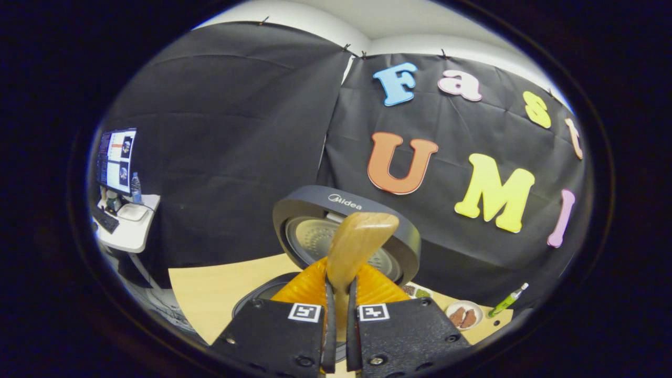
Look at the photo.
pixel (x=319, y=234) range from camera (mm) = 227
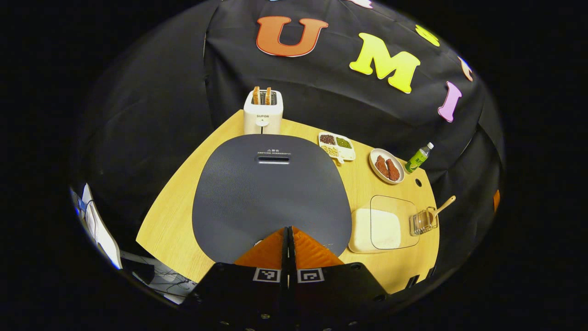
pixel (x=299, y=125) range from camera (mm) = 591
